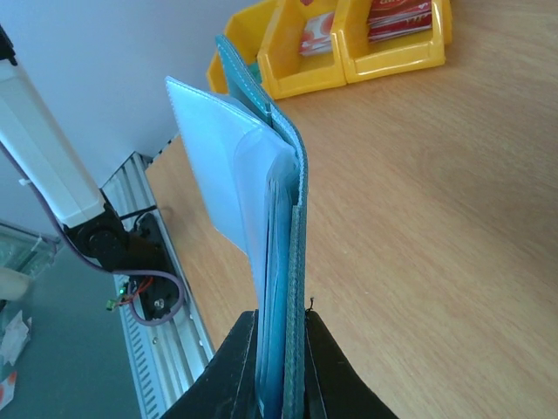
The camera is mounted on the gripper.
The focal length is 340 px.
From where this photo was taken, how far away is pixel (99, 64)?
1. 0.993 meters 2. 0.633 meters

2. 0.633 meters

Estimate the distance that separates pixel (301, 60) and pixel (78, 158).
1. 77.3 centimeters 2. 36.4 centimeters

2. 36.4 centimeters

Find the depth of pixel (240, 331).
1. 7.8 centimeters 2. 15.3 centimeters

1. 7.8 centimeters

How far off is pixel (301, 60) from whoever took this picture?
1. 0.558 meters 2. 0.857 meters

1. 0.558 meters

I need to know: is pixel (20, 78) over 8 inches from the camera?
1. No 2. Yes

2. Yes

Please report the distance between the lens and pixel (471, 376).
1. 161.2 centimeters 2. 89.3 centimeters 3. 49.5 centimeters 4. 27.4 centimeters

4. 27.4 centimeters

